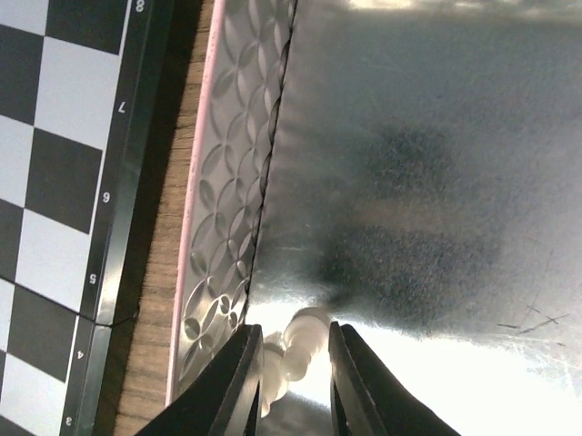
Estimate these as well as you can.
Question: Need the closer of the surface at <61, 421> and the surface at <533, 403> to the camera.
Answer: surface at <533, 403>

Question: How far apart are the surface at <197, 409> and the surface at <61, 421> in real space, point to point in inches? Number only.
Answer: 5.2

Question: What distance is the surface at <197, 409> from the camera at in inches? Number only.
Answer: 2.2

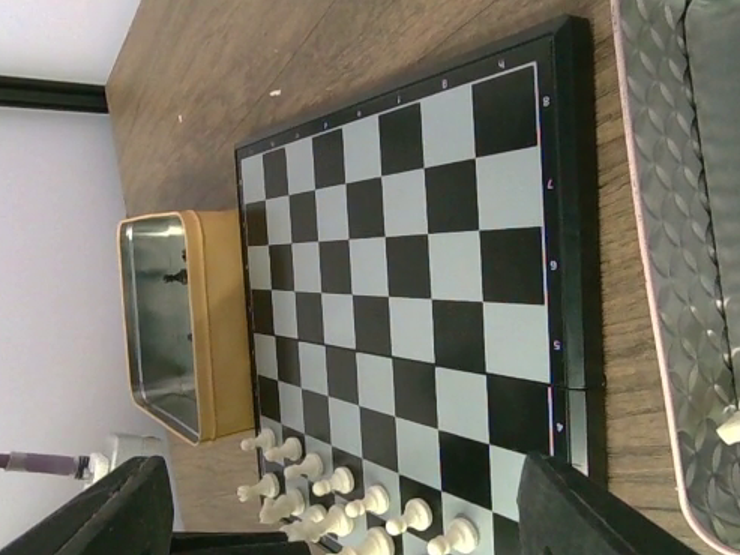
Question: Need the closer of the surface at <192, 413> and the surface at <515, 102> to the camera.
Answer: surface at <515, 102>

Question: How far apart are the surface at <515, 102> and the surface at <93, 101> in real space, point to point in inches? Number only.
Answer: 28.6

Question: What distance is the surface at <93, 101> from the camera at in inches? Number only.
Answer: 31.1

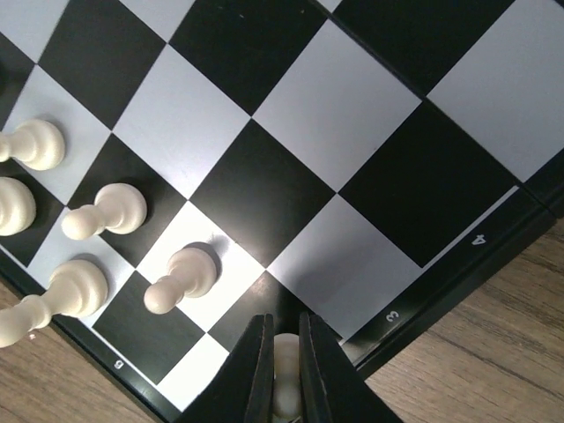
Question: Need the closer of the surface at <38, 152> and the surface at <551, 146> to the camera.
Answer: surface at <551, 146>

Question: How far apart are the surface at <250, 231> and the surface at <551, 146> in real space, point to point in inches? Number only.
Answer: 3.1

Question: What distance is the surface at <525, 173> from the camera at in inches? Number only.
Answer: 3.3

